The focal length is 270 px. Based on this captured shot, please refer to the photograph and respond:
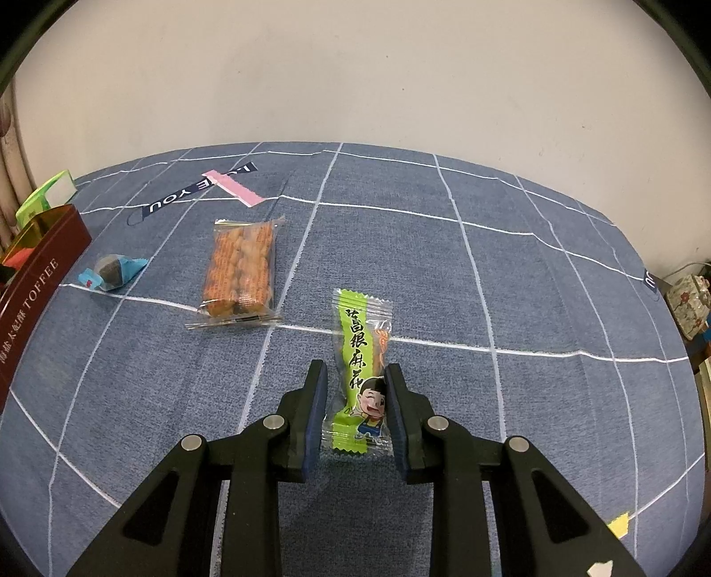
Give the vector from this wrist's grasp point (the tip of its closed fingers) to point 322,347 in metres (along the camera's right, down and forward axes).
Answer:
(-0.017, -0.013, 0.008)

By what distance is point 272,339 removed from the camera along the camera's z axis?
13.8 cm

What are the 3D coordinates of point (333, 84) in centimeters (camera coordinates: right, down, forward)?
(-2.8, -28.2, 26.9)

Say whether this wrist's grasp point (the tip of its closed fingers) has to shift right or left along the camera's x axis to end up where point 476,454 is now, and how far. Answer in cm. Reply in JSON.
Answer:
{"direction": "right", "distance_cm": 3.3}

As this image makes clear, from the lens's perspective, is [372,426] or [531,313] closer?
[372,426]

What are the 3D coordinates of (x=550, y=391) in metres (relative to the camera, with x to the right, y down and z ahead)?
(0.114, 0.052, 0.123)

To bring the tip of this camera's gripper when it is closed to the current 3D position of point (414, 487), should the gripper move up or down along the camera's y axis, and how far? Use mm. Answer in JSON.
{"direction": "down", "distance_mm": 42}

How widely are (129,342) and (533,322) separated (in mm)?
261

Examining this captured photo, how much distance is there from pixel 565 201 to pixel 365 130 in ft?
1.023

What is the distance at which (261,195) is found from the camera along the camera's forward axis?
0.229 meters

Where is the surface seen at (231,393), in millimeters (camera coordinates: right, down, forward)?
(-59, 44, 117)

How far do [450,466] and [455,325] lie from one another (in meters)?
0.102

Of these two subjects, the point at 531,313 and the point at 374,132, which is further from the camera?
the point at 374,132

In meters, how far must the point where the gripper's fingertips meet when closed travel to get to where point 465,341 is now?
0.065

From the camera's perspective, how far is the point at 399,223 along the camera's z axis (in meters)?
0.210

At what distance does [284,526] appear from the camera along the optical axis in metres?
0.081

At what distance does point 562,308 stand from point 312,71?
0.382 metres

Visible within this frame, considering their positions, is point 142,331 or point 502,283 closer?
point 142,331

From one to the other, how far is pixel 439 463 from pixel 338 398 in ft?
0.208

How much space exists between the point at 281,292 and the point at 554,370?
17.6 cm

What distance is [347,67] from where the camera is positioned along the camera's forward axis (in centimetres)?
25.0

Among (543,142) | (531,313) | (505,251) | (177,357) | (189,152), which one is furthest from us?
(189,152)

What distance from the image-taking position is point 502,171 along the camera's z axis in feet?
1.044

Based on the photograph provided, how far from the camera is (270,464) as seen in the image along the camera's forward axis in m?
0.062

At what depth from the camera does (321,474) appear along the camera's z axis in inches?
3.84

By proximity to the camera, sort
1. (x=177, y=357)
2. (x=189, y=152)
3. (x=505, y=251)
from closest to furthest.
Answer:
(x=177, y=357) < (x=505, y=251) < (x=189, y=152)

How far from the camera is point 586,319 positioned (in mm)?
159
